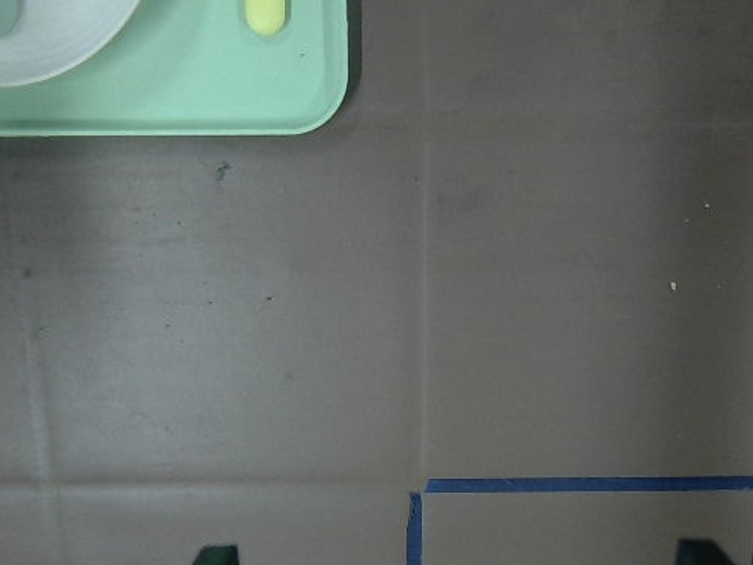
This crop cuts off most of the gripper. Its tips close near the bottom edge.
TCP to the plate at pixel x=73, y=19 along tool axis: 261mm.
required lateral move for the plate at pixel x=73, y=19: Left.
